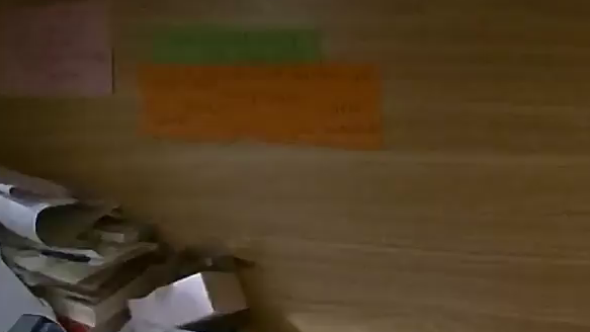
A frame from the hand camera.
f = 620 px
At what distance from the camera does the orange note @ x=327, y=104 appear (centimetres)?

Approximately 47.9cm.

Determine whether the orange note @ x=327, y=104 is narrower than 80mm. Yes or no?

yes

